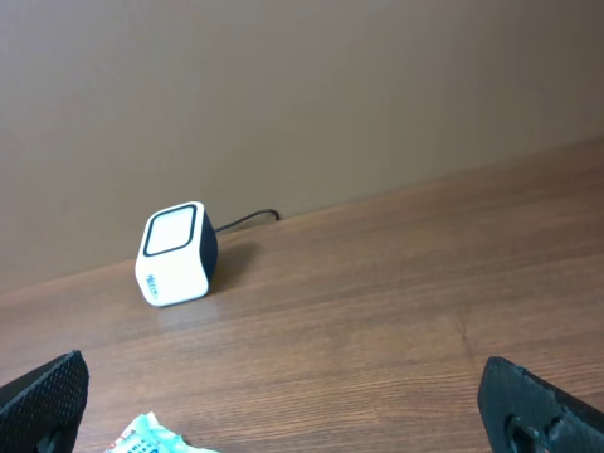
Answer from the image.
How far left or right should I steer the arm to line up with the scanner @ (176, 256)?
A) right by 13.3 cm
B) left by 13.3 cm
B
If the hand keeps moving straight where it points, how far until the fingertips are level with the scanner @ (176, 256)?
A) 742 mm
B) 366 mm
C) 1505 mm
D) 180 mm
B
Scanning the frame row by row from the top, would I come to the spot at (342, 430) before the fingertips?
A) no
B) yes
A
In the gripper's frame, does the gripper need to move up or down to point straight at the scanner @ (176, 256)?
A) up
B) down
B
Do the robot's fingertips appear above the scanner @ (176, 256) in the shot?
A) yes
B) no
B
